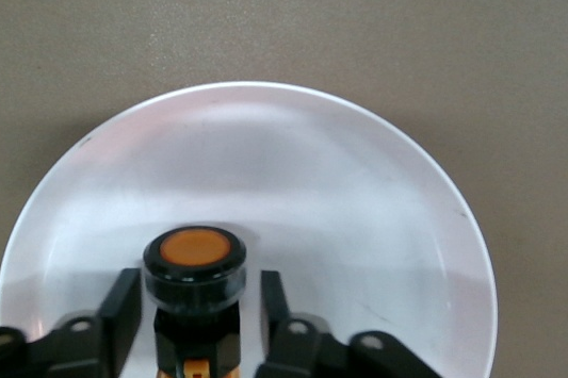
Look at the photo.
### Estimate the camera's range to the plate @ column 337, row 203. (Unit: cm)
From the lens, the plate is about 15.7 centimetres away.

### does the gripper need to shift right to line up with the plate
yes

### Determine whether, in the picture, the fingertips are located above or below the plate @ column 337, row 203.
In the picture, the fingertips are below the plate @ column 337, row 203.

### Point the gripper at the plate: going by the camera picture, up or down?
In the gripper's camera frame, the direction toward the plate is up.

